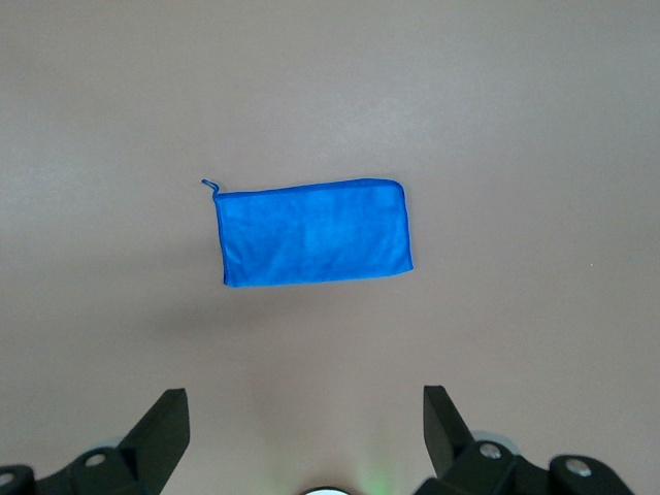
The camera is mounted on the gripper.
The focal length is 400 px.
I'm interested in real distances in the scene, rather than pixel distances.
Operator: What is the Euclidean distance between the point at 53,436 and the point at 330,268?
Robot: 56.2 centimetres
Operator: For this image, determine the depth of the point at 523,287.
Robot: 63.3 centimetres
Operator: From the point at 123,255, how far is the point at 523,287?
Robot: 63.4 centimetres
Operator: Let me know the depth of the point at 281,353.
Robot: 65.3 centimetres
Operator: the depth at the point at 420,425?
Robot: 67.8 centimetres
Operator: Going by depth from the camera, is the point at 79,128 the nearer one relative to the point at 53,436? (yes/no)
Robot: Yes
Operator: For the log: distance between the point at 281,353 and the point at 79,128?
Robot: 45.9 centimetres
